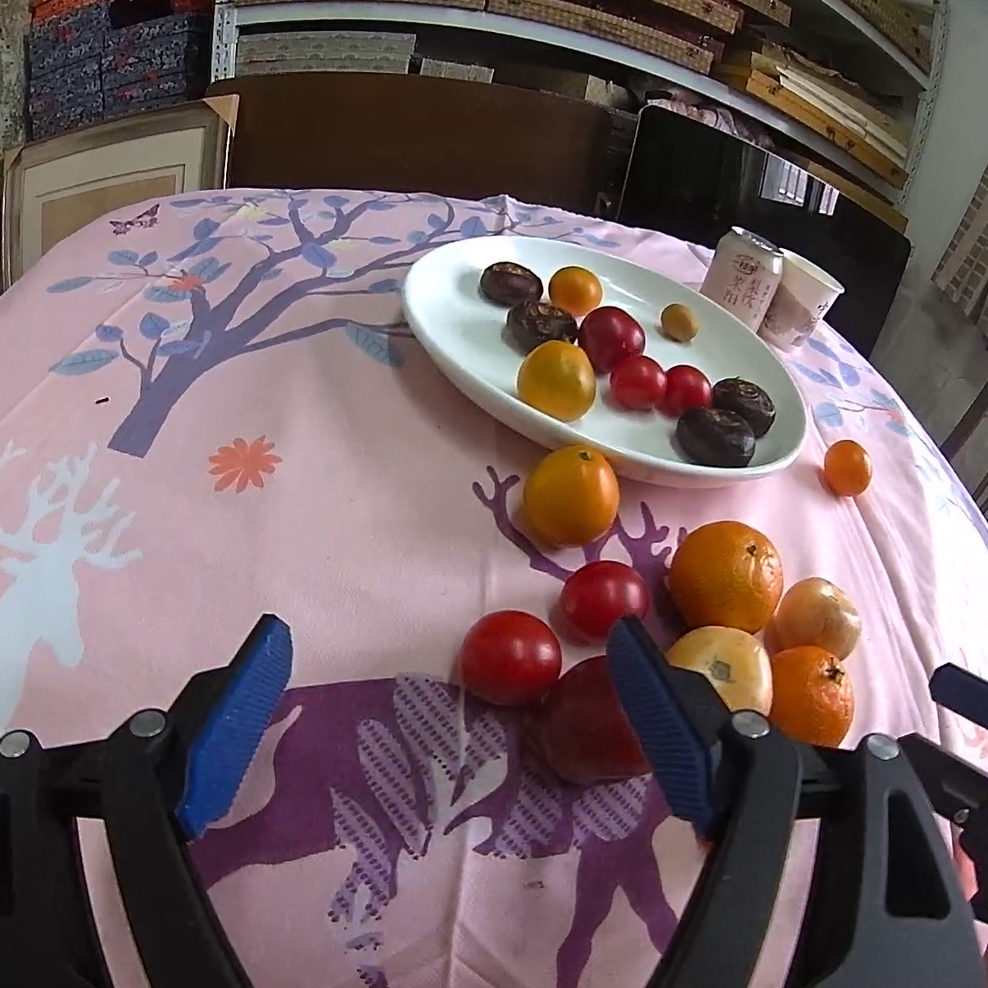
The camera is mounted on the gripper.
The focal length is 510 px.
Where, right or left, would the paper cup be in a left-right mirrored copy of the picture? Return JSON.
Answer: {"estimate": "left"}
Cutting a taut straight cable from the camera to each object, which object, the large red tomato at x=603, y=591 or the paper cup, gets the shorter cable? Return JSON.
Answer: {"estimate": "the large red tomato"}
In the camera image, is it false that the dark red round fruit at x=507, y=650 isn't on the paper cup's left? Return JSON.
Answer: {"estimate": "yes"}
Does the paper cup miss out on being the more distant of it and the large red tomato at x=603, y=591 from the lens? Return JSON.
Answer: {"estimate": "no"}
If the robot collected items in top-down order as shown in the photo, which of the large red tomato at x=603, y=591 or the paper cup would be collected later? Return JSON.
Answer: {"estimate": "the large red tomato"}
